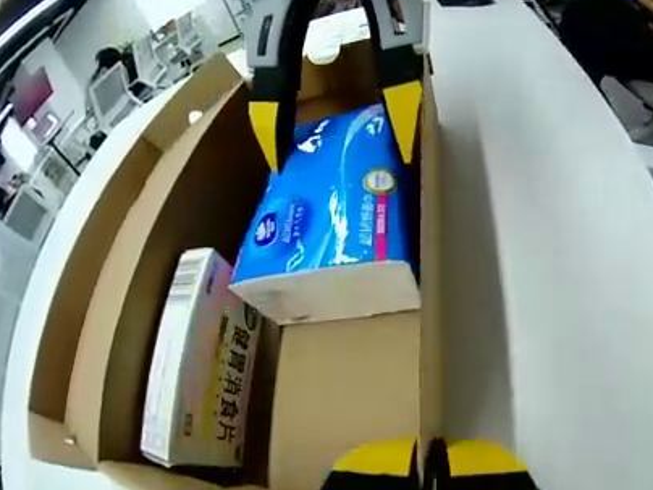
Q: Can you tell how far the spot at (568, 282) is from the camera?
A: 15.9 centimeters
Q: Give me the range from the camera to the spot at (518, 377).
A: 14.3 centimeters
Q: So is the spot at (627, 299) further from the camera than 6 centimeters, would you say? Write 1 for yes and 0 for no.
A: 1
